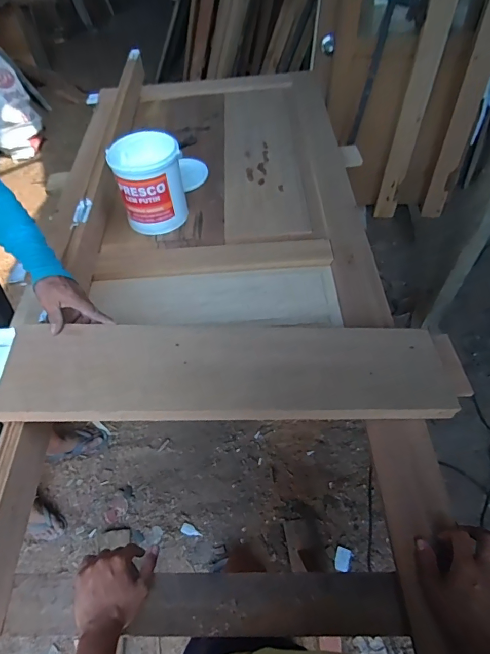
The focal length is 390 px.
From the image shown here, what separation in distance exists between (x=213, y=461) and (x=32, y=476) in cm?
98.4

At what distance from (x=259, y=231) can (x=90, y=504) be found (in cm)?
117.8

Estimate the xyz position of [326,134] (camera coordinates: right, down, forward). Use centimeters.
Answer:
(27.1, -63.7, 142.4)

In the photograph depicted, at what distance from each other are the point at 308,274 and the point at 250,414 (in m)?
0.447

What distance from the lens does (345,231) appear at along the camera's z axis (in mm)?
1081

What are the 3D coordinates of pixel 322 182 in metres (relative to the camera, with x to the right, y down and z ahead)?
(0.227, -0.421, 1.241)

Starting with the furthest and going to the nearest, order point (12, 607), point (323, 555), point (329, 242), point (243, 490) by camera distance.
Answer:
1. point (243, 490)
2. point (323, 555)
3. point (329, 242)
4. point (12, 607)

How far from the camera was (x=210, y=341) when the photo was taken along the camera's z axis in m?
0.755

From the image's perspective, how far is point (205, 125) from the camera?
1.557 meters

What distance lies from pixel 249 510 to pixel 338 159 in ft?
4.067

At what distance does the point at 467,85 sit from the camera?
2.341 meters

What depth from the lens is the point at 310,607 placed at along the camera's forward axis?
55.9 centimetres

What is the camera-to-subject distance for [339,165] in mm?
1307

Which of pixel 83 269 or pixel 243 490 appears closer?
pixel 83 269

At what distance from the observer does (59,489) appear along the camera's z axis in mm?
1464

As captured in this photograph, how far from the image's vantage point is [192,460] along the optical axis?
155.9cm

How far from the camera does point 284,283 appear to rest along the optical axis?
966 mm

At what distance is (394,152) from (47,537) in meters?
2.680

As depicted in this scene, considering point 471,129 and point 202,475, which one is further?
point 471,129

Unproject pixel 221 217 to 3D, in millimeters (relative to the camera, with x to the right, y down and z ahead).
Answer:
(-69, -305, 1161)

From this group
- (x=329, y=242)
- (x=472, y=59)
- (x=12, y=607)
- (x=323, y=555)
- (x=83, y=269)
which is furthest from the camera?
(x=472, y=59)

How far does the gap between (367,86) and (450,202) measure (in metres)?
0.834

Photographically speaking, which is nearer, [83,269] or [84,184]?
[83,269]
